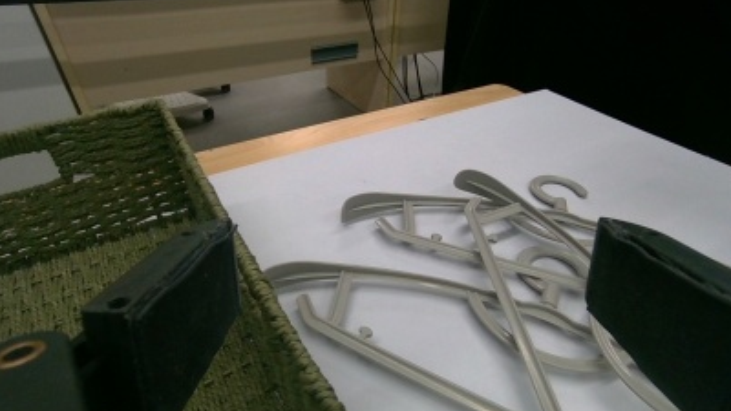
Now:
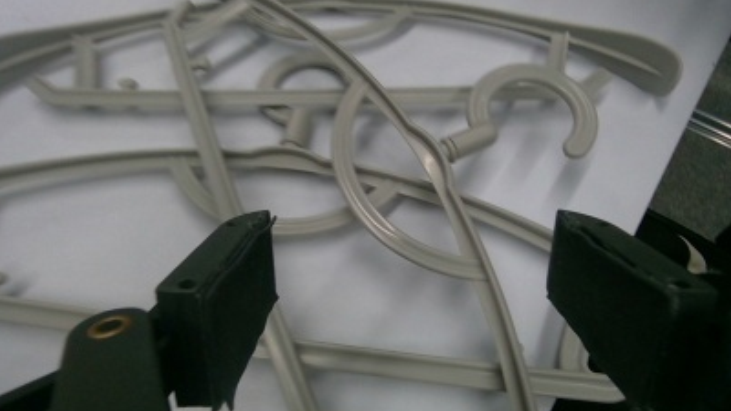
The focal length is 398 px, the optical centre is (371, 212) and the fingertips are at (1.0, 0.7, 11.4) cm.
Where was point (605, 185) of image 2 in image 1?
out of view
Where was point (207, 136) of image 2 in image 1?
[503, 285]
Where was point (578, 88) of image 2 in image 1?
out of view
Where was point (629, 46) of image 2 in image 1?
out of view
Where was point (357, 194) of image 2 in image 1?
[610, 350]
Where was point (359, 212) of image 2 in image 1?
[612, 363]
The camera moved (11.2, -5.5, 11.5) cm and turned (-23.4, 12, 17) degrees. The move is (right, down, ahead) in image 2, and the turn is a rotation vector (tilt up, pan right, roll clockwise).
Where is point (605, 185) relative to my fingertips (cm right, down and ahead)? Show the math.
Same point in image 1: out of view, so can't triangulate
Depth by eye ≈ 21.4 cm
Right of the camera = (x - centre x) * depth / focal length = (605 - 371) * 21.4 / 398 = 12.6 cm
Down from the camera = (y - centre y) * depth / focal length = (185 - 212) * 21.4 / 398 = -1.5 cm
Offset = (right, down, depth) - fingertips = (12.6, -1.5, 21.4) - (1.0, 0.7, 11.4) = (11.6, -2.2, 10.0) cm
Between the fingers? no
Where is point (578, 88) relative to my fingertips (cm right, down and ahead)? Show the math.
Same point in image 1: out of view, so can't triangulate
Depth by eye ≈ 22.5 cm
Right of the camera = (x - centre x) * depth / focal length = (578 - 371) * 22.5 / 398 = 11.7 cm
Down from the camera = (y - centre y) * depth / focal length = (88 - 212) * 22.5 / 398 = -7.0 cm
Offset = (right, down, depth) - fingertips = (11.7, -7.0, 22.5) - (1.0, 0.7, 11.4) = (10.7, -7.7, 11.1) cm
Between the fingers? no
